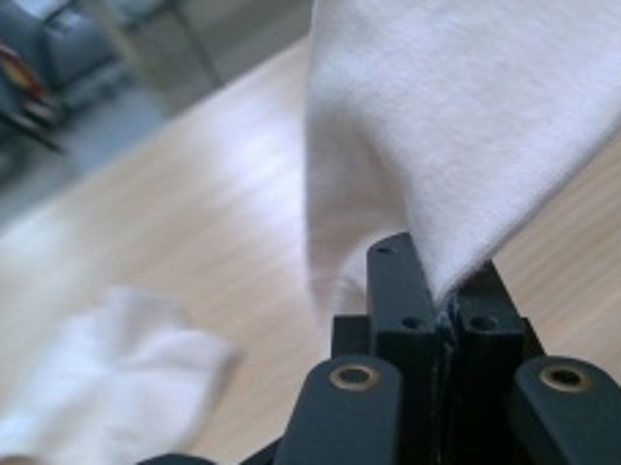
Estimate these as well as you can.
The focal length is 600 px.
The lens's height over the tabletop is 0.153 meters.
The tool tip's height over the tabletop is 0.076 meters.
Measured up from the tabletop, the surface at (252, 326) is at 0.000 meters.
